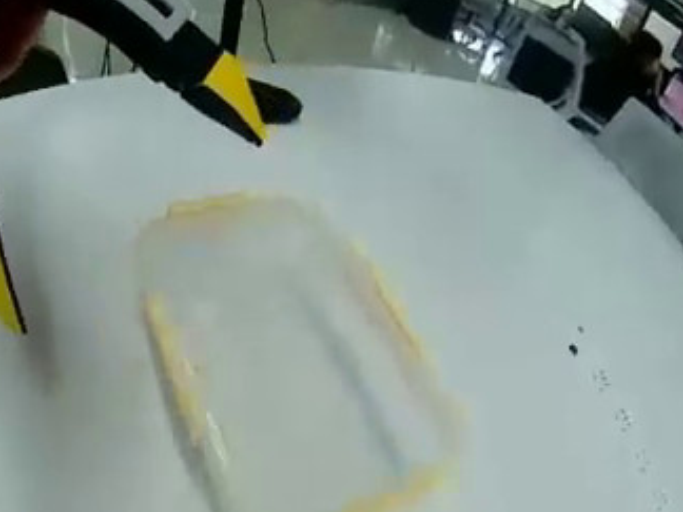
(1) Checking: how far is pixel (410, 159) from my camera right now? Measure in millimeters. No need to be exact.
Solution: The camera is 488 mm from pixel (410, 159).
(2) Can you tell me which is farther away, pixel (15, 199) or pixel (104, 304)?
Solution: It would be pixel (15, 199).
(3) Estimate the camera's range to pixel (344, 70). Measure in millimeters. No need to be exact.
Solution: Somewhere near 637 mm.
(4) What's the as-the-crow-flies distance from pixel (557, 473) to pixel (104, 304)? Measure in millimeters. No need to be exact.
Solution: Best guess: 340 mm.
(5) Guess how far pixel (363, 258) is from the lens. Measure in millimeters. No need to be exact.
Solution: Maybe 351 mm.
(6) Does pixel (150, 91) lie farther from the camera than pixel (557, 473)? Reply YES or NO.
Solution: YES.
